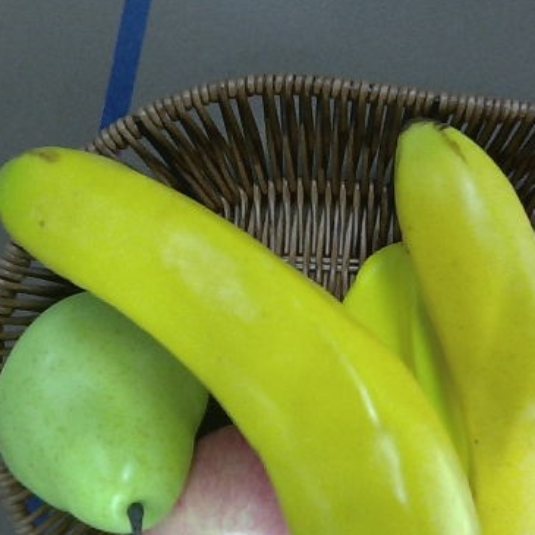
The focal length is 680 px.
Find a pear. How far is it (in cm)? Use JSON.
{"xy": [81, 411], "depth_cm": 20.8}
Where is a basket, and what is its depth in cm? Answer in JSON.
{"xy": [301, 110], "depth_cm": 24.6}
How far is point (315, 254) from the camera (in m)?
0.28
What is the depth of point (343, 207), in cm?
27.8
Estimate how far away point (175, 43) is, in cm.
27.5
